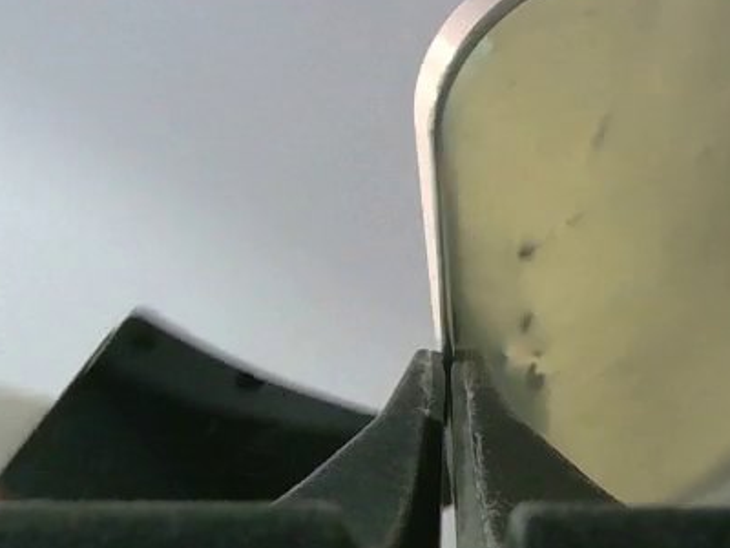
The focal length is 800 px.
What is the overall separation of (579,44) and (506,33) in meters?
0.01

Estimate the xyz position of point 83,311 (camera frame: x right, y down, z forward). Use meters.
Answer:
(-0.212, 0.029, 0.630)

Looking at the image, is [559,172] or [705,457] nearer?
[559,172]

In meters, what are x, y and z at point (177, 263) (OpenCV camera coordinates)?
(-0.139, -0.008, 0.623)

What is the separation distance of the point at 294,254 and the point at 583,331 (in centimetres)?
48.5

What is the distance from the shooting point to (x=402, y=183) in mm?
613

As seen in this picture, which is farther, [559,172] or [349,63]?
[349,63]

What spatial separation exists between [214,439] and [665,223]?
138 mm

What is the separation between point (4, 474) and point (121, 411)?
3.2 cm

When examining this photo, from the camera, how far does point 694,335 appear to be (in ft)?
0.55

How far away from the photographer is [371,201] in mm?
616

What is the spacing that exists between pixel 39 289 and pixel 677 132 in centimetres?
57.1

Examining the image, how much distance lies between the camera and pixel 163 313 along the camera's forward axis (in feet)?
2.08

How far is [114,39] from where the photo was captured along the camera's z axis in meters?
0.56

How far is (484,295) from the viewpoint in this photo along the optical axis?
13.7 centimetres

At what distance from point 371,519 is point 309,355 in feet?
1.93

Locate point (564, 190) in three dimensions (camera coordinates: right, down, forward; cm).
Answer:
(3.4, -1.4, 13.2)

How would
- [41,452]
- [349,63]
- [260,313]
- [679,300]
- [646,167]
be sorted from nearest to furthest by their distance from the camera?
[646,167] < [679,300] < [41,452] < [349,63] < [260,313]

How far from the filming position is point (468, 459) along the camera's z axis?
0.302ft

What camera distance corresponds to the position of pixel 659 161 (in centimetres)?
13.6

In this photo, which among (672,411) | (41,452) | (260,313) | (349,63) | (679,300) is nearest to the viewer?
(679,300)

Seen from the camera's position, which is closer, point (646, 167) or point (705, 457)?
point (646, 167)

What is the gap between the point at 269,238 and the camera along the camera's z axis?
62.1cm
